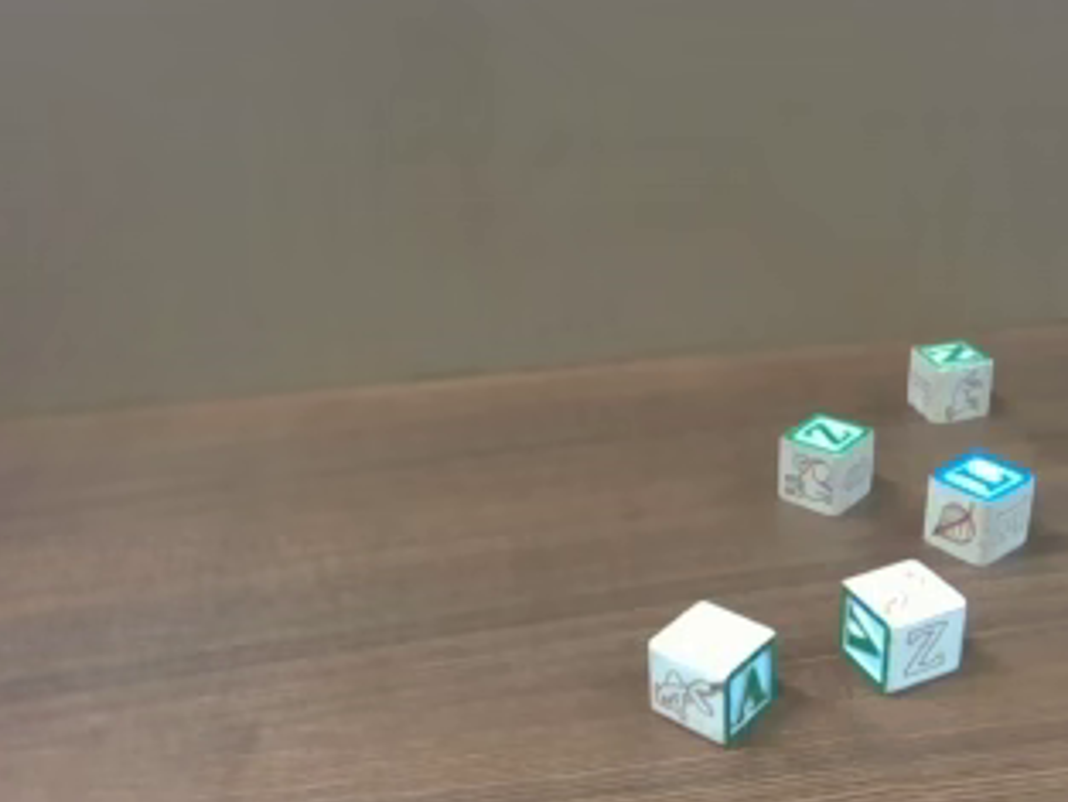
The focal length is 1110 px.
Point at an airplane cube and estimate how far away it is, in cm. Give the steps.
Location: (980, 482)
Edge pixels: (972, 560), (985, 451)
Apparent size = √((985 - 972)² + (560 - 451)²) = 110 px
Actual size ≈ 4.4 cm
Distance = focal length × actual size / apparent size = 1110 × 4.4 / 110 = 44.4 cm
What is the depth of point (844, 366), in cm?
60.3
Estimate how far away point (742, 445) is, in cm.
53.2
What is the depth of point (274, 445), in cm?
55.6
